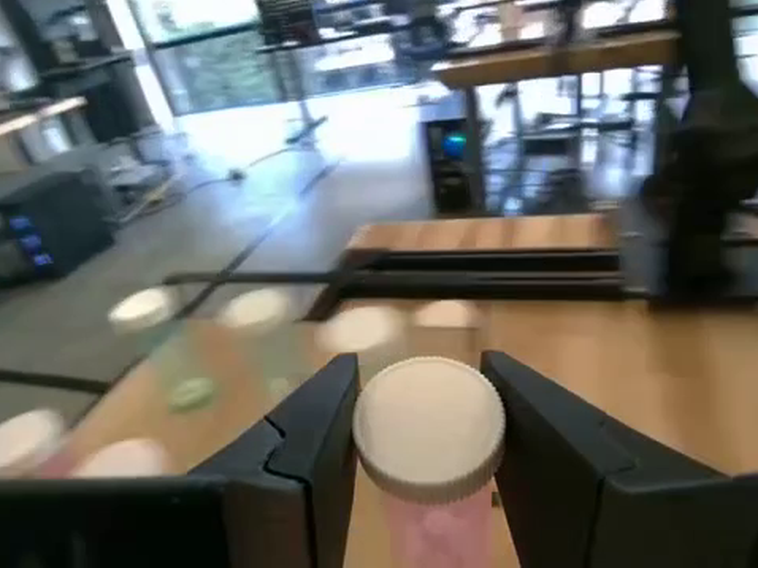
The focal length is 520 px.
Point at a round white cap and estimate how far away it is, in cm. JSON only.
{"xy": [430, 416], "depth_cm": 8.4}
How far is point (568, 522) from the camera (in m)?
0.07
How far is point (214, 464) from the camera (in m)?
0.06
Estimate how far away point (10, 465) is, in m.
0.17
